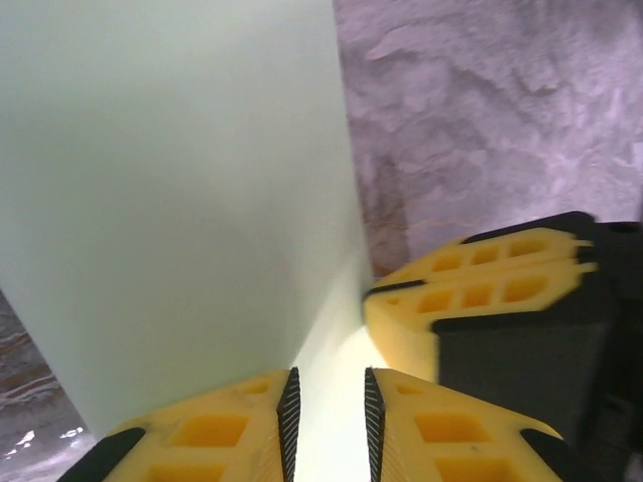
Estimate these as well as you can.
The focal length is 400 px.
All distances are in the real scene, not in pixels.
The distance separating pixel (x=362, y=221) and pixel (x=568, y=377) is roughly 6.9 centimeters.
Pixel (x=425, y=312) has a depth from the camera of 10.6 centimeters.
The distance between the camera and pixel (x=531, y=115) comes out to 17.6 centimeters.
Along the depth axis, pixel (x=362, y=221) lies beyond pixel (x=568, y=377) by 4.3 centimeters.
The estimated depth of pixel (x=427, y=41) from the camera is 12.7 centimeters.
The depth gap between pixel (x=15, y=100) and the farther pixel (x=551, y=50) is 10.6 centimeters.
